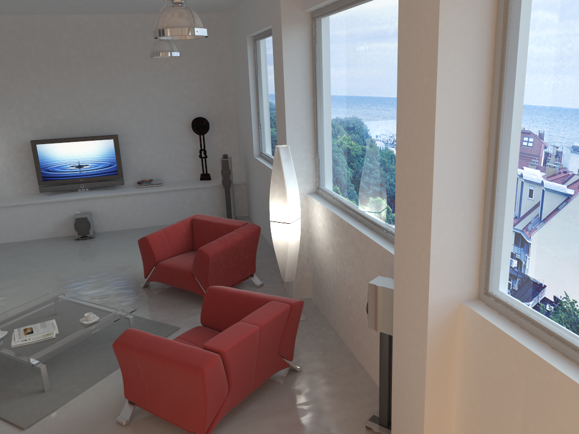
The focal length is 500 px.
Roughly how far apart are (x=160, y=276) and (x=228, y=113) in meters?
4.24

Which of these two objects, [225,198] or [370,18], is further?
[225,198]

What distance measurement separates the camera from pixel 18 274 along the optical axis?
6729 mm

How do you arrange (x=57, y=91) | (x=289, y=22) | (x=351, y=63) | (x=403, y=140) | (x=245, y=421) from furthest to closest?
(x=57, y=91)
(x=289, y=22)
(x=351, y=63)
(x=245, y=421)
(x=403, y=140)

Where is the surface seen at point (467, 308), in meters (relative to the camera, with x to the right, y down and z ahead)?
(0.95, 0.49, 2.67)

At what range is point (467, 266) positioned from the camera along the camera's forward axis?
2.67m

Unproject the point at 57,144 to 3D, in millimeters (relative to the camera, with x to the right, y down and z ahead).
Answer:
(-3833, -1191, 8281)

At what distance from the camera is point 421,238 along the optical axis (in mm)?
2661

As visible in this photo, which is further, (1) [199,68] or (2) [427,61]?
(1) [199,68]

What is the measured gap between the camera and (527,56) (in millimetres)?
2226

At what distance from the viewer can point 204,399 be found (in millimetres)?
3205

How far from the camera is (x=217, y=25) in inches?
343

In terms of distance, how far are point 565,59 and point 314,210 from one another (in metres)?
3.29

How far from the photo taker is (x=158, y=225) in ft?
28.5

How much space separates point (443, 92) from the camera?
238 centimetres

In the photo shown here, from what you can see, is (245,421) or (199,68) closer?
(245,421)

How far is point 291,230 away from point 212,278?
117cm

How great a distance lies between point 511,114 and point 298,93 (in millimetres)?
2934

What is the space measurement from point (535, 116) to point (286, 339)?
8.14 feet

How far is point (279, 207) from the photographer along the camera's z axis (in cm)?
481

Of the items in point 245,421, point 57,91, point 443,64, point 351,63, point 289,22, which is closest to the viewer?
point 443,64

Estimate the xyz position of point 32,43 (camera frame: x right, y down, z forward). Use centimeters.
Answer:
(-411, -278, 803)

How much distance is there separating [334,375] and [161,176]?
5.98 metres
